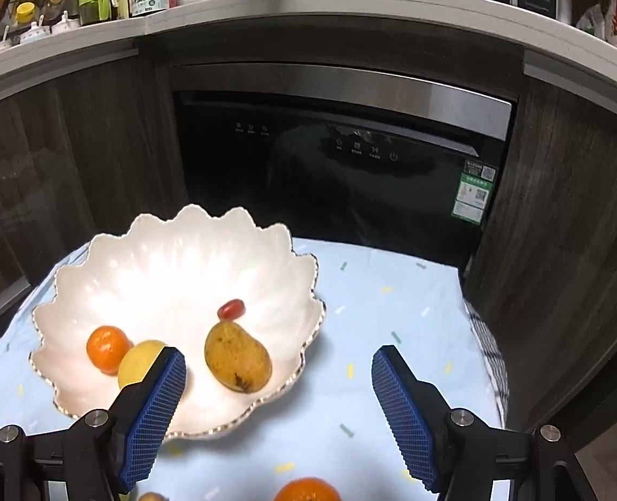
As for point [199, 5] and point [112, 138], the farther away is point [112, 138].
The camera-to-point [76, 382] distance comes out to 8.9 inches.
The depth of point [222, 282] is 14.4 inches.
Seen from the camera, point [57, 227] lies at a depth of 18.8 inches.
